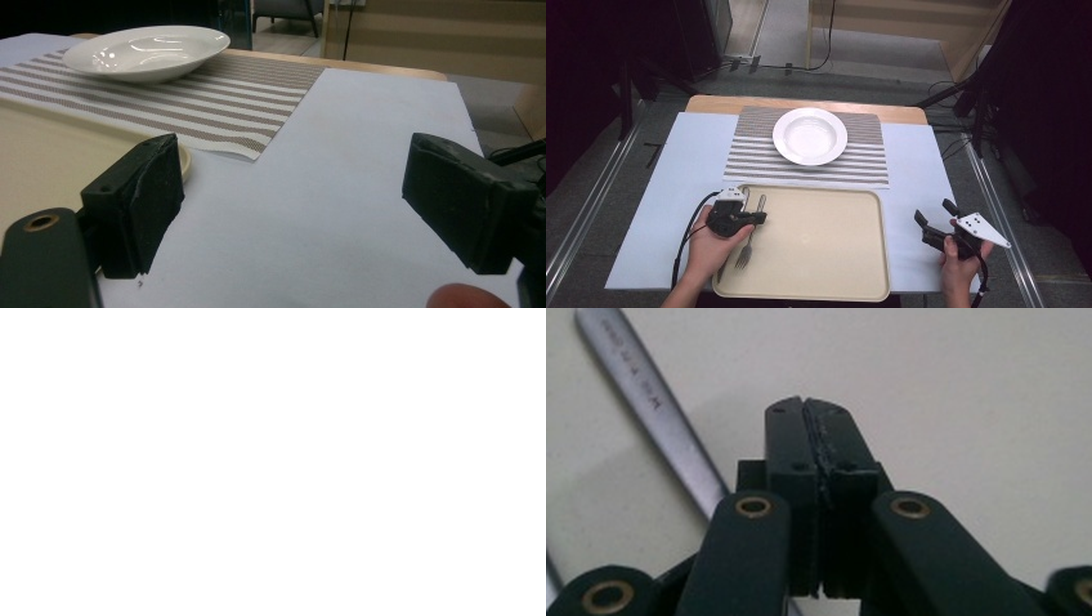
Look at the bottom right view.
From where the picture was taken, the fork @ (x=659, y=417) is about 11.2 centimeters away.
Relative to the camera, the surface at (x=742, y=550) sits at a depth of 6.2 centimeters.
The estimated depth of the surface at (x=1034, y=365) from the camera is 18.4 centimeters.
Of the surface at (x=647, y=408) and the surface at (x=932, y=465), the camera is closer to the surface at (x=647, y=408).
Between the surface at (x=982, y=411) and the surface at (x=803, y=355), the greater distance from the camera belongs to the surface at (x=982, y=411).
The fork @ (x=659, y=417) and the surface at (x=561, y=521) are 3.4 centimeters apart.
